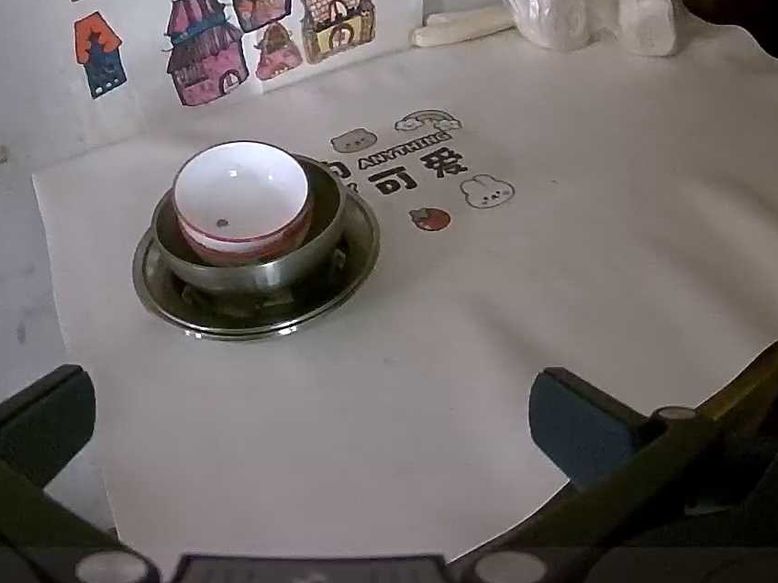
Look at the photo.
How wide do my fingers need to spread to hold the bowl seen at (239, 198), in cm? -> 9 cm
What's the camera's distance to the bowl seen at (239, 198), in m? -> It's roughly 0.44 m from the lens.
